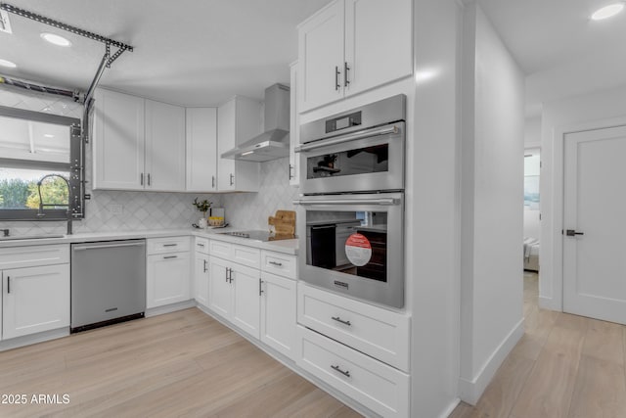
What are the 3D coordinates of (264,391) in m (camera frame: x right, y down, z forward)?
(-0.32, 1.20, 2.01)

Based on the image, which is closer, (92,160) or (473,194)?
(473,194)

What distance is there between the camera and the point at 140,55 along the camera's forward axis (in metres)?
2.54

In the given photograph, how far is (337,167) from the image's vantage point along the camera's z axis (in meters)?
1.79

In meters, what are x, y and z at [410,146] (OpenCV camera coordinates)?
(0.47, -0.30, 1.48)

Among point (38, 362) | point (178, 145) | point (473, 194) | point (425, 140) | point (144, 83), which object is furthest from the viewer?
point (178, 145)

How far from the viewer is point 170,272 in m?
3.38

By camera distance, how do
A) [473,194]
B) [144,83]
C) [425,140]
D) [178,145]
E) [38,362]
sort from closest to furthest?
[425,140], [473,194], [38,362], [144,83], [178,145]

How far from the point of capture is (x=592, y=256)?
3250 millimetres

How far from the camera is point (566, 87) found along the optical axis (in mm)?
3084

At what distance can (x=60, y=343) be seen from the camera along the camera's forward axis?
267cm

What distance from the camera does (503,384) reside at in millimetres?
2084

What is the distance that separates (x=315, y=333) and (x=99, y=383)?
1533mm

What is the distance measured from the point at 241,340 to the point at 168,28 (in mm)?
2552

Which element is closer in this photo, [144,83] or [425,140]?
[425,140]

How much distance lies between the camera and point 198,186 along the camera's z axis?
3803 millimetres

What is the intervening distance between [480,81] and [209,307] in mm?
3112

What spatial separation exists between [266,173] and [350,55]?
2.12 metres

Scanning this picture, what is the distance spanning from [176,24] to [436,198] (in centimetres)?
210

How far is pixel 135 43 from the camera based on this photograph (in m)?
2.36

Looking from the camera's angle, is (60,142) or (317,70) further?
(60,142)

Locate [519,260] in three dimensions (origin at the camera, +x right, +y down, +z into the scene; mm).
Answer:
(1794, 450, 2646)

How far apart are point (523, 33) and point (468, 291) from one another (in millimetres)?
1838
